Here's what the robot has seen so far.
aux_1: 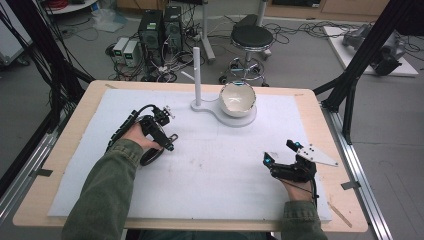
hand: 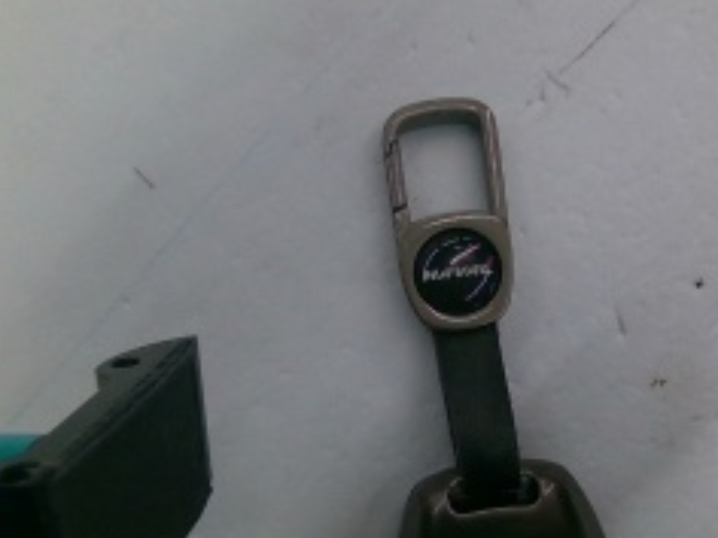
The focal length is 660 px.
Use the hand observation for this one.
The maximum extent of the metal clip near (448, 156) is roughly 0.042 meters.
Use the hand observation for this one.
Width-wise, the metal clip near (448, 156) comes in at 0.021 meters.
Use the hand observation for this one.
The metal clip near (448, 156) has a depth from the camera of 0.126 meters.
